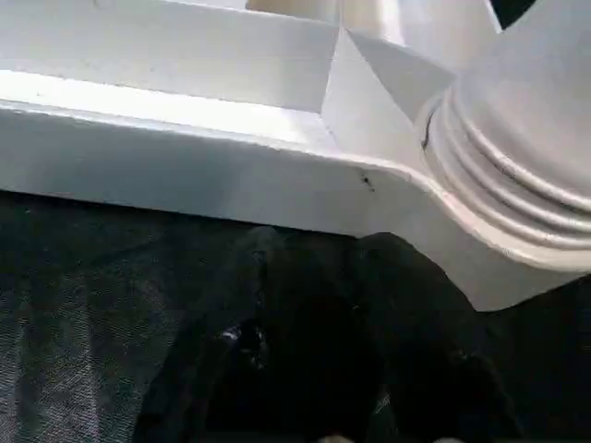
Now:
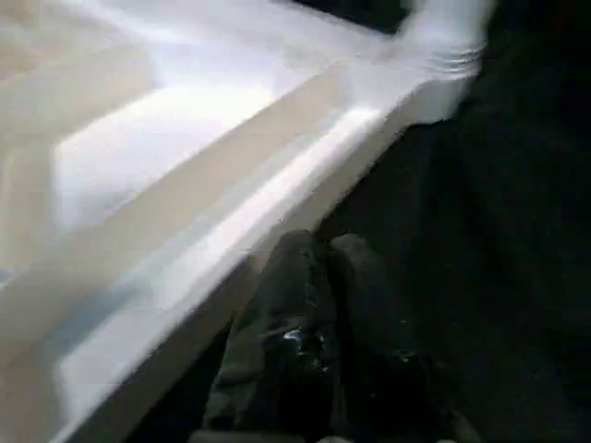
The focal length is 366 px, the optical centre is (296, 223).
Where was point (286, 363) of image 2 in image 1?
on the gripper
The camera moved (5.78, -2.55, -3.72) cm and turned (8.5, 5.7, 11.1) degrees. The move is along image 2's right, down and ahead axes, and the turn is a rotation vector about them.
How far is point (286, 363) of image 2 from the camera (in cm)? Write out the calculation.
Same point in image 1: it moves with the camera, so can't triangulate
Depth ≈ 7.3 cm
